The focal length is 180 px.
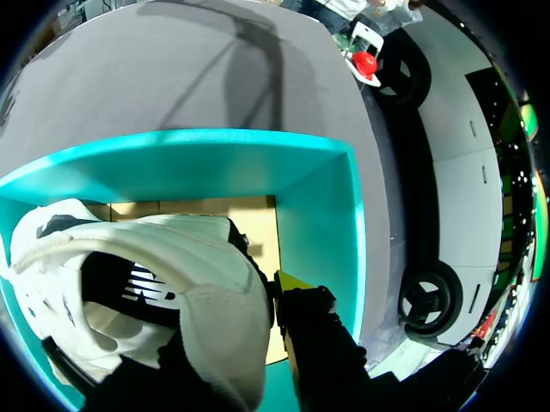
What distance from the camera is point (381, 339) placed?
4.909 ft

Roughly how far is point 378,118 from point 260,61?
6.826ft

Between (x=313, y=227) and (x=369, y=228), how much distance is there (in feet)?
0.717

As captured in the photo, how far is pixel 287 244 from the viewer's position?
8.48 inches

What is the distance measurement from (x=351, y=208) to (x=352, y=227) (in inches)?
0.56

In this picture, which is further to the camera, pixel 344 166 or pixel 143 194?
pixel 143 194

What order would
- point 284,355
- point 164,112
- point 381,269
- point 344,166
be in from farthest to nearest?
point 381,269 > point 284,355 > point 164,112 > point 344,166

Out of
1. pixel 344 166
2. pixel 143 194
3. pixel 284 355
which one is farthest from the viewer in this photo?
pixel 284 355

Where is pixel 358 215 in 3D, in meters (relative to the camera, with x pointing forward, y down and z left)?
(0.117, 0.007, -0.063)

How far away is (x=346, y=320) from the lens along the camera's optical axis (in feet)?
0.395

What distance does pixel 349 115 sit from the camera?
0.331m

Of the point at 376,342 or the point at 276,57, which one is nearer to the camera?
the point at 276,57

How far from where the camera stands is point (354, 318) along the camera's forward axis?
0.113 m

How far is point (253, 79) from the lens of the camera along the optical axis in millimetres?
253

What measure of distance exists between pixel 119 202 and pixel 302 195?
208 mm

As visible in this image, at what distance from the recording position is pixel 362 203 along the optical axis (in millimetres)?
118

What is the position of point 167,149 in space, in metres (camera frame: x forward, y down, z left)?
(0.082, -0.029, 0.054)

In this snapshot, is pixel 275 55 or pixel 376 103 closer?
pixel 275 55

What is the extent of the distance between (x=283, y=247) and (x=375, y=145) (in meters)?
0.331

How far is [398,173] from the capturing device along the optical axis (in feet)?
5.592

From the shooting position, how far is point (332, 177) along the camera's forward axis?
0.136 metres

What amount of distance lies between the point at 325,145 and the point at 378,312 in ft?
1.401

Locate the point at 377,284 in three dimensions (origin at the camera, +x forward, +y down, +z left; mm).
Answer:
(321, 173, -238)
